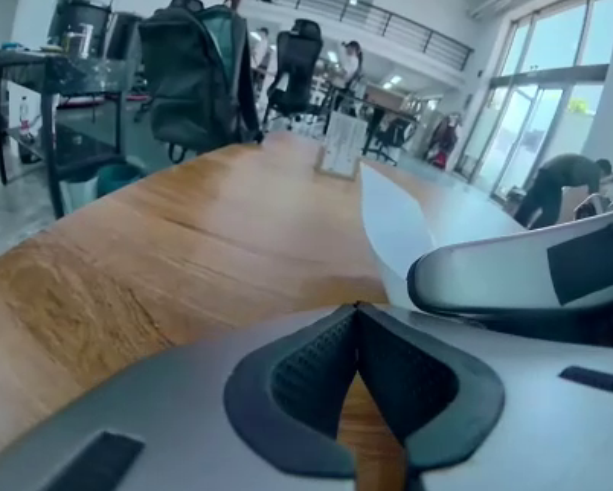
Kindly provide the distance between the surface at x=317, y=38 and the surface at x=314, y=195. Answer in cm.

Straight line: 183.3 cm.

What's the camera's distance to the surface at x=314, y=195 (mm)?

Estimated at 398 mm.

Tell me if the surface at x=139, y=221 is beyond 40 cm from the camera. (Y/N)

N

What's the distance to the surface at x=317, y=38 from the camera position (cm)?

That's 138.4 cm.

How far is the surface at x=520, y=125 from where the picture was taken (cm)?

266.9 cm from the camera.

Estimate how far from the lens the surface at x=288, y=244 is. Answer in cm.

27.1 cm.

